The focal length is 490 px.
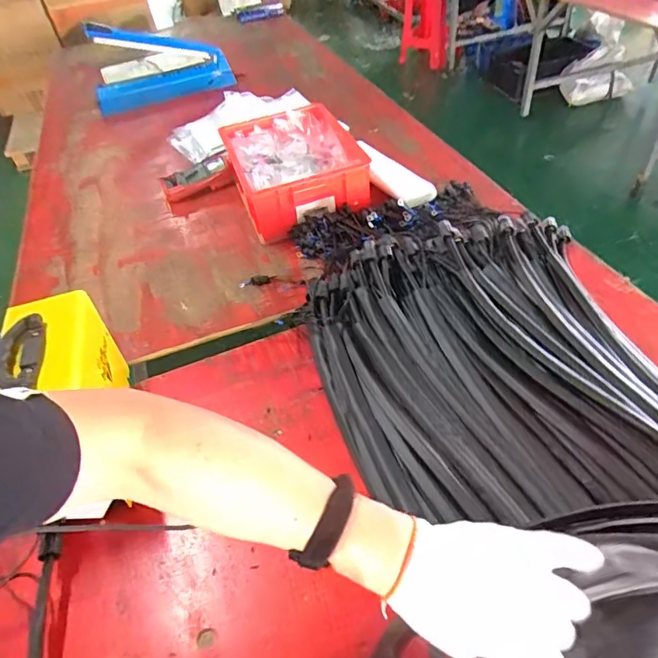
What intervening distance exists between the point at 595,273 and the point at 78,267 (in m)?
1.196

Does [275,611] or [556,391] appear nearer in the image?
[275,611]

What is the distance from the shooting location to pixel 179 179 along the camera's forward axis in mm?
1337

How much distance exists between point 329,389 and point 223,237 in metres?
0.584

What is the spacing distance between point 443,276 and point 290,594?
0.596 metres

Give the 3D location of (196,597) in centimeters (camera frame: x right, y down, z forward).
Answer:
(-17.7, 35.7, 65.7)

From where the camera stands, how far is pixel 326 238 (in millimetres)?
1158

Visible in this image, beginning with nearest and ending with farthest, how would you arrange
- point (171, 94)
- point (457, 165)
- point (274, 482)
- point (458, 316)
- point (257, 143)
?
point (274, 482)
point (458, 316)
point (257, 143)
point (457, 165)
point (171, 94)

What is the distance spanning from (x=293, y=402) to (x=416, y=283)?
0.326 metres

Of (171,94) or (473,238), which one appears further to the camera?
(171,94)

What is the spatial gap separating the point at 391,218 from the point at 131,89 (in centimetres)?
106.5

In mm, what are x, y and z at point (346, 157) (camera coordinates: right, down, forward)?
(46, -441, 1269)

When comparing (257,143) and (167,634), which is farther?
(257,143)

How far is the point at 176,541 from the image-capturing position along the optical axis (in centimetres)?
71.2

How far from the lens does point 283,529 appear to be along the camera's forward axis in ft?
1.276

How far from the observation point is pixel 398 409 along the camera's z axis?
2.571 feet

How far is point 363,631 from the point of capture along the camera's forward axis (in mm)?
609

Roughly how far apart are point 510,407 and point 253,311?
524 mm

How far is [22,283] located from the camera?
1176 mm

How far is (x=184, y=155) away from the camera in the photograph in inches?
58.92

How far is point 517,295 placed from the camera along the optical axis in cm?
90.4

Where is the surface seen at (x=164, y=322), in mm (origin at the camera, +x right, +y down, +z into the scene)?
(-342, -13, 1024)

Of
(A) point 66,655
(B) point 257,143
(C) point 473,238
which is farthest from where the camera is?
(B) point 257,143
